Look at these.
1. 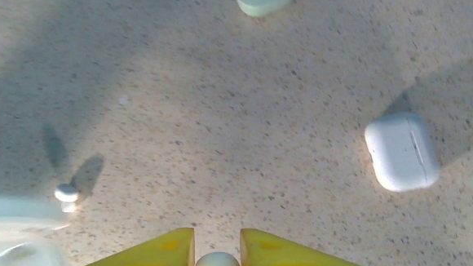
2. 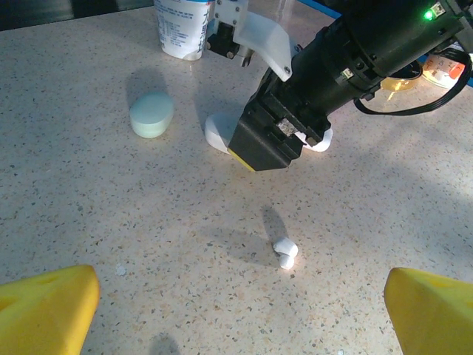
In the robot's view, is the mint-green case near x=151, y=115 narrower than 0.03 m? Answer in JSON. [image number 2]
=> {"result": false}
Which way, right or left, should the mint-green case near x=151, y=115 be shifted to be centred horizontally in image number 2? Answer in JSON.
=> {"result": "right"}
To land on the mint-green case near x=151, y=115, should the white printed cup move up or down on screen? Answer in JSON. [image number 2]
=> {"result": "down"}
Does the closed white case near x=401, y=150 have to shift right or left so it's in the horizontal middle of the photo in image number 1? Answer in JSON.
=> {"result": "left"}
